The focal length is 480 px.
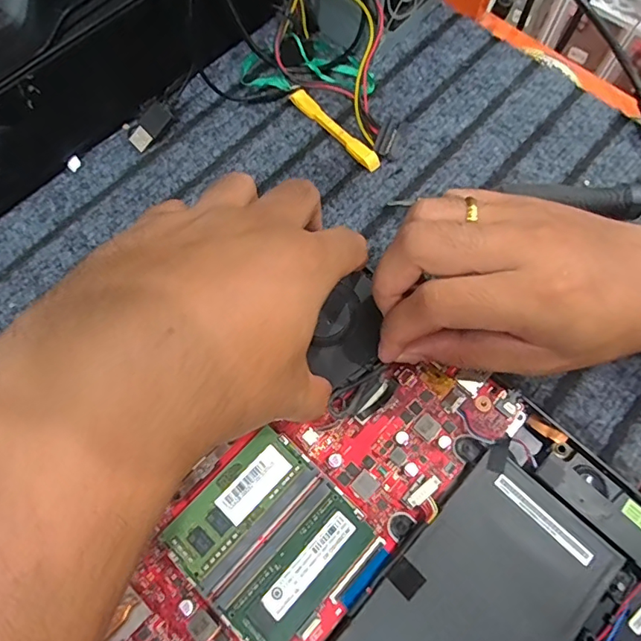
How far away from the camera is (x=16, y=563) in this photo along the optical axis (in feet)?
0.299

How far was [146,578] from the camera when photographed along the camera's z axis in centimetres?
21.5

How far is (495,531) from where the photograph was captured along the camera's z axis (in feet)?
0.715

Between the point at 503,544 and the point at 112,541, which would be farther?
the point at 503,544

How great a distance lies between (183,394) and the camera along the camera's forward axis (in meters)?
0.115

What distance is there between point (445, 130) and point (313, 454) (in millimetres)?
227

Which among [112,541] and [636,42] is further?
[636,42]

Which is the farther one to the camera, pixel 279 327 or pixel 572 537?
pixel 572 537

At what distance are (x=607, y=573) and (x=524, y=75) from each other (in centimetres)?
30.8

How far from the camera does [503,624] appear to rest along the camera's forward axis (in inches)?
8.25

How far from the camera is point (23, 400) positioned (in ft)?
0.332

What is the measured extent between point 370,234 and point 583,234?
0.397ft

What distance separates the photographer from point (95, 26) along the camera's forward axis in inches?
10.09

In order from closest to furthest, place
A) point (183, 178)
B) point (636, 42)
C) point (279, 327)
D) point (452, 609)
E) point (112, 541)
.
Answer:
1. point (112, 541)
2. point (279, 327)
3. point (452, 609)
4. point (183, 178)
5. point (636, 42)

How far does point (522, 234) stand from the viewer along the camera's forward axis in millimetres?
196

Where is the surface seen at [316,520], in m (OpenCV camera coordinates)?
(-0.002, 0.091, 0.220)

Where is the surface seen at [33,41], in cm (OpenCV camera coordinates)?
(-14.4, -14.1, 24.2)

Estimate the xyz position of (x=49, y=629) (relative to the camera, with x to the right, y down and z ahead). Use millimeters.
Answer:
(-52, 59, 93)

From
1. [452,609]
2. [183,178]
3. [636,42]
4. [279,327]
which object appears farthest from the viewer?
[636,42]

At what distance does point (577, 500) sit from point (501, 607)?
59 mm

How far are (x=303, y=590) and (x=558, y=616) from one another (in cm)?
11.2

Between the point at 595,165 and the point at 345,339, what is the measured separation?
0.207 meters

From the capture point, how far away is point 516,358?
222mm
